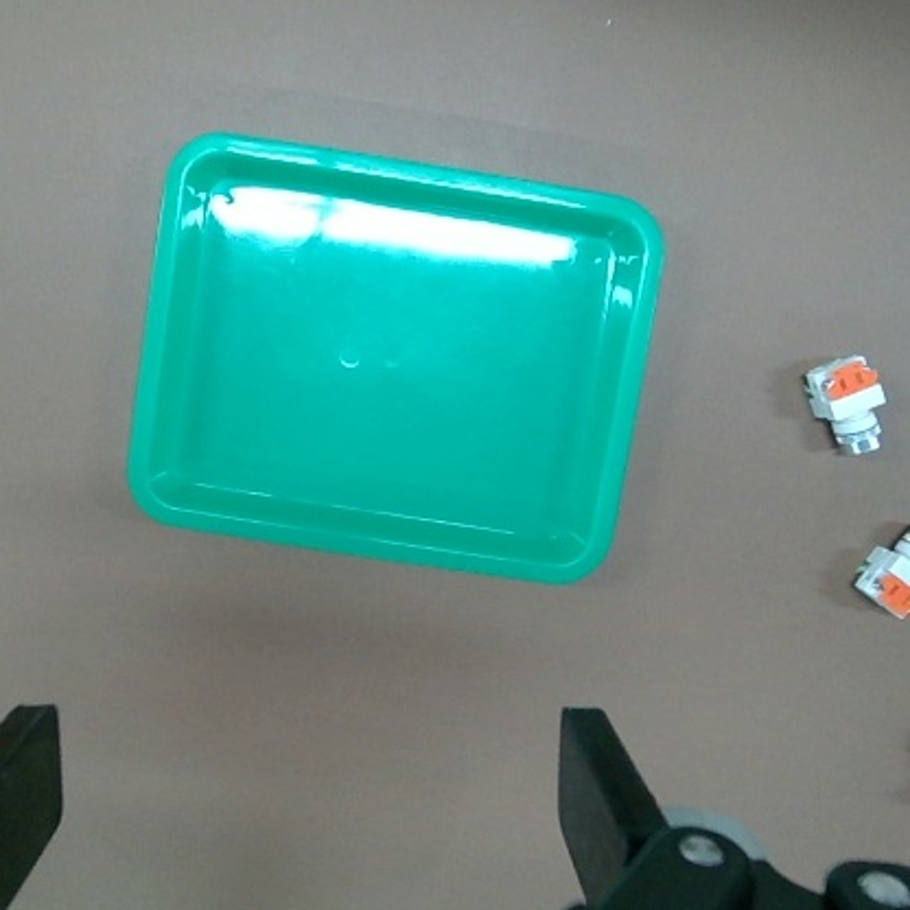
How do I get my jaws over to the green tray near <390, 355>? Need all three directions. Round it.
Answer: right by 3 cm, up by 6 cm, forward by 43 cm
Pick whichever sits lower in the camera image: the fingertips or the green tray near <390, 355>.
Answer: the fingertips
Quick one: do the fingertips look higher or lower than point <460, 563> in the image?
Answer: lower
